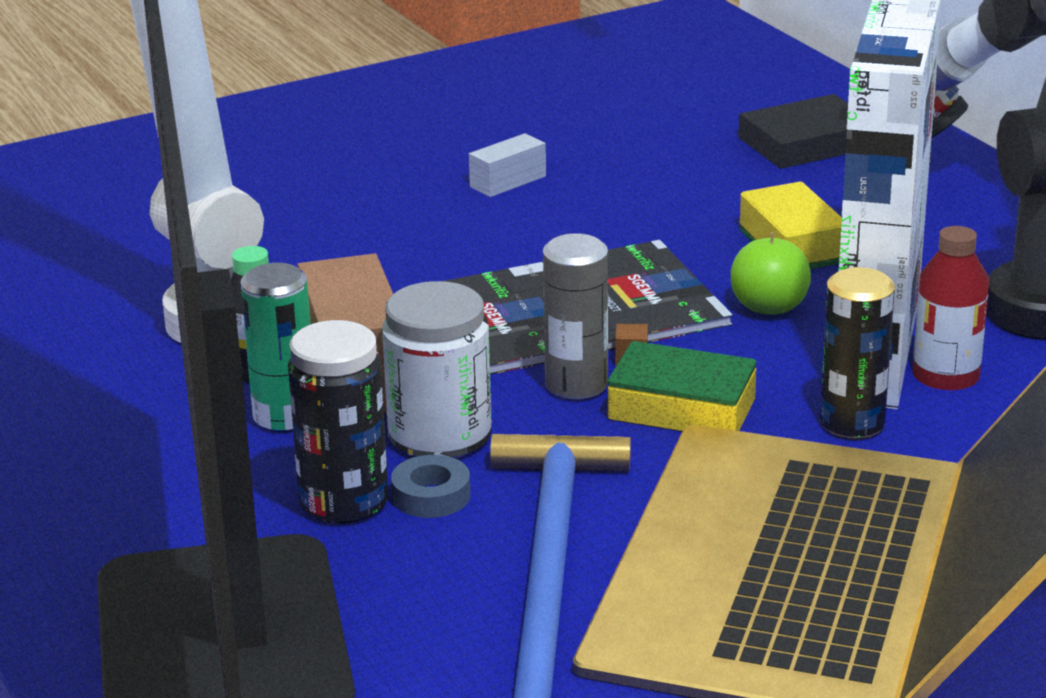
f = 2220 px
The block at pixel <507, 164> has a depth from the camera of 221 centimeters.
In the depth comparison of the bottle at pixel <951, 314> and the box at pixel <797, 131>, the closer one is the bottle.
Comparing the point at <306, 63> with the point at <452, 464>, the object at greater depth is the point at <306, 63>.
